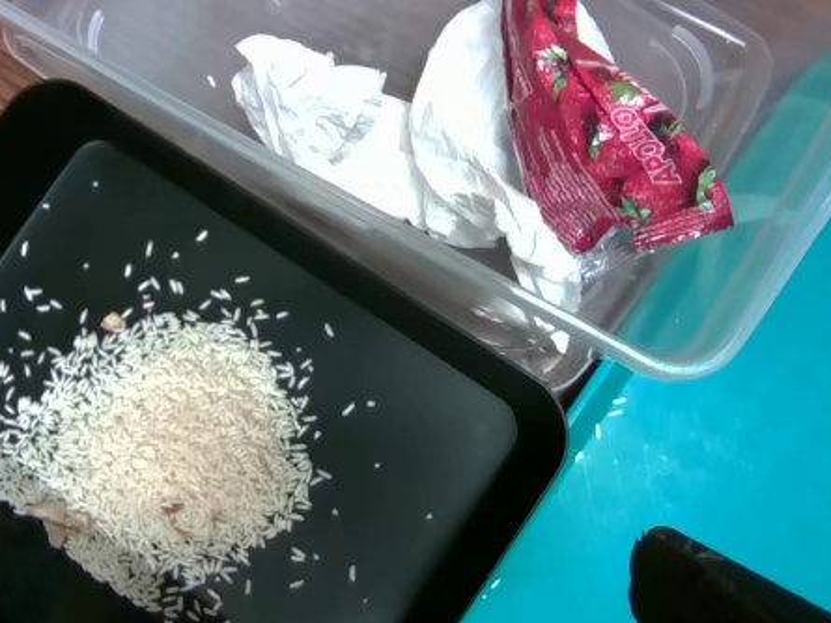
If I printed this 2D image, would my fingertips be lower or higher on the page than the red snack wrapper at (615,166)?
lower
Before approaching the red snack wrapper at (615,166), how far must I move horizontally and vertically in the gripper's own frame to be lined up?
right by 0.094 meters, up by 0.033 meters
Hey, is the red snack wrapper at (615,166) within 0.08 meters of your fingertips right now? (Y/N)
N
